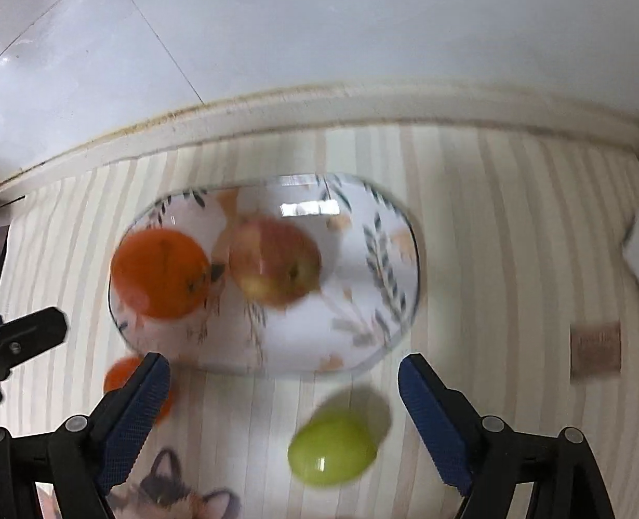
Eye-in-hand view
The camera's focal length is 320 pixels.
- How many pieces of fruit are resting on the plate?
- Two pieces
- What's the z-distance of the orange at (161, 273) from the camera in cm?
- 21 centimeters
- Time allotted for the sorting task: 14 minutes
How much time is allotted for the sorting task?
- The time allotted for the sorting task is 14 minutes.
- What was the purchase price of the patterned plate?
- The purchase price of the plate cannot be determined from the photo.
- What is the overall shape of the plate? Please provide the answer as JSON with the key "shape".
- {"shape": "oval"}
